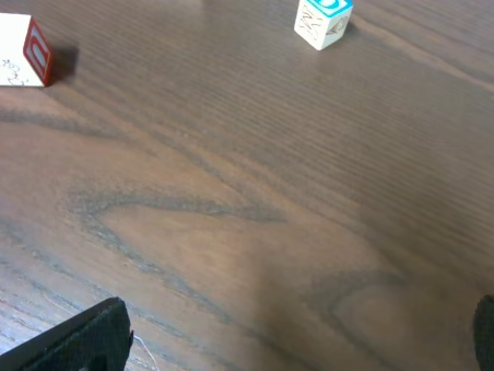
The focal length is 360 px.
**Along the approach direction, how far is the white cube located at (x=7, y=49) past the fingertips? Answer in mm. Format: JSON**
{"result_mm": 140}

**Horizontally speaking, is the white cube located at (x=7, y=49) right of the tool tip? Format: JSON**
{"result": false}

